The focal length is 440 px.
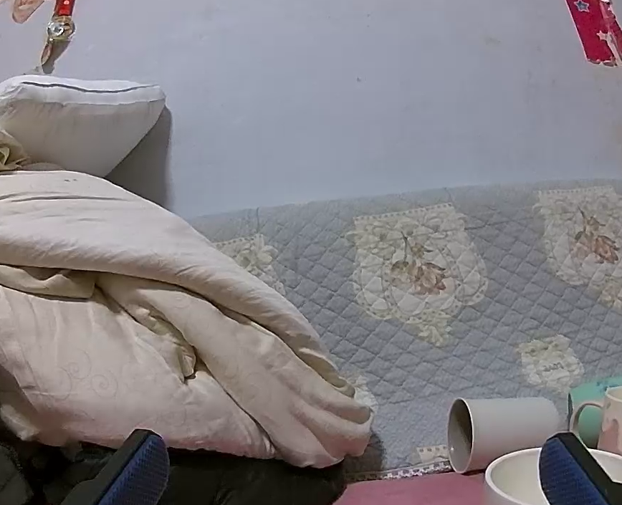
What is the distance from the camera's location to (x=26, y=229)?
1.023ft

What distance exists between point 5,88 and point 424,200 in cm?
58.4

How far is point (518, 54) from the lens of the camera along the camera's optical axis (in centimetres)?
71.1

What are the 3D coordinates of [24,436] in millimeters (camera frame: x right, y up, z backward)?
(-234, -137, -276)

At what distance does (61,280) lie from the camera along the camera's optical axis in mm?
316

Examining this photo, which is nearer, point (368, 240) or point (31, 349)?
point (31, 349)

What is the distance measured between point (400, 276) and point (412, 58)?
1.351ft

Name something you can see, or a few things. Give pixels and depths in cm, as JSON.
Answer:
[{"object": "plain white cup", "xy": [499, 426], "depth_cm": 38.0}]

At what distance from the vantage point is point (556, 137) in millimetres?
690

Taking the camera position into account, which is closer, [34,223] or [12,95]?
[34,223]

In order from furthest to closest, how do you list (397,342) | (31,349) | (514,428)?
(397,342) → (514,428) → (31,349)

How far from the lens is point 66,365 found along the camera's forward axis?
10.53 inches

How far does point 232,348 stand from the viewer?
35.0 centimetres

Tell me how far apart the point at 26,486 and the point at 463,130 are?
76.5 cm

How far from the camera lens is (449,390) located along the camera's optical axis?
531 millimetres

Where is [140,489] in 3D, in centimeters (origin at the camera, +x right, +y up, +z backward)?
(-4.1, -5.3, -8.6)

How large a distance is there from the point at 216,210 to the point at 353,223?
0.249m

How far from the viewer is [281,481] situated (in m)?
0.329
